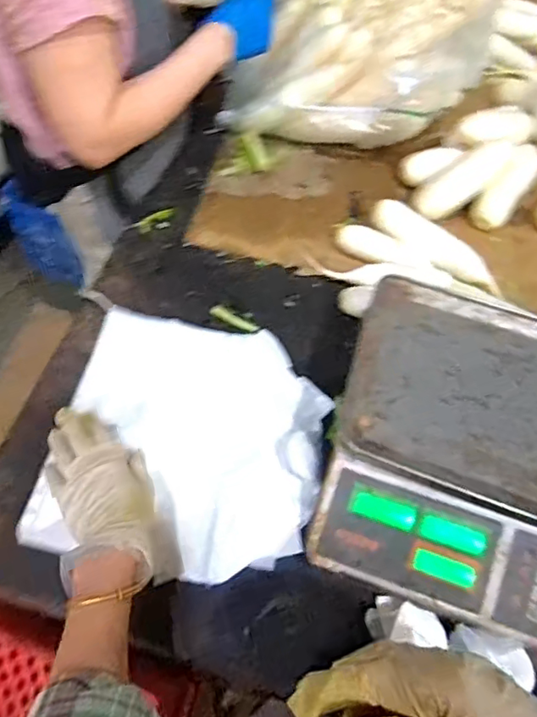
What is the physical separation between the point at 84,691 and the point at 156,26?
29.24 inches

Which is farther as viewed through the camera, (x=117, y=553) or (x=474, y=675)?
(x=117, y=553)

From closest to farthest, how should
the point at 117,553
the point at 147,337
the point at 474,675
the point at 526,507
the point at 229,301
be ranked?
the point at 474,675 → the point at 117,553 → the point at 526,507 → the point at 147,337 → the point at 229,301

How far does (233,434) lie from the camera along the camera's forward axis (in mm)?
629

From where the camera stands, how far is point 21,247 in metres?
1.57

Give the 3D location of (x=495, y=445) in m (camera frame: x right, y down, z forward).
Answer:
(0.225, 0.084, 0.567)

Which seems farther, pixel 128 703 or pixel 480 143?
pixel 480 143

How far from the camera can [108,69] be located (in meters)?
0.59

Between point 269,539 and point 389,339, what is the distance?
248mm

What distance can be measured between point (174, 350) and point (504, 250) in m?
0.53

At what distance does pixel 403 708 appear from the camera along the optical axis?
339mm

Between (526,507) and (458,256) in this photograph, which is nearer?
(526,507)

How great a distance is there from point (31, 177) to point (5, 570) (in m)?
0.57

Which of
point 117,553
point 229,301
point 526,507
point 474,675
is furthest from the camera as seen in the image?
point 229,301

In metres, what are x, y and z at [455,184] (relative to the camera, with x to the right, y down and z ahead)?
(0.288, -0.272, 0.827)

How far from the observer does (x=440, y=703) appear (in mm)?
330

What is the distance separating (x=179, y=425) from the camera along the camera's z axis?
627 mm

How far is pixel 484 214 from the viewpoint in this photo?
83.8 cm

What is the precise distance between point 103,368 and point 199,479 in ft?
0.59

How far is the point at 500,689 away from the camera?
338mm

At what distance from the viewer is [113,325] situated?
67.6 cm

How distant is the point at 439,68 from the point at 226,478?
0.68 m

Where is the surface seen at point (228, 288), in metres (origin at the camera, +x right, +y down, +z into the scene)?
(-0.059, -0.103, 0.766)
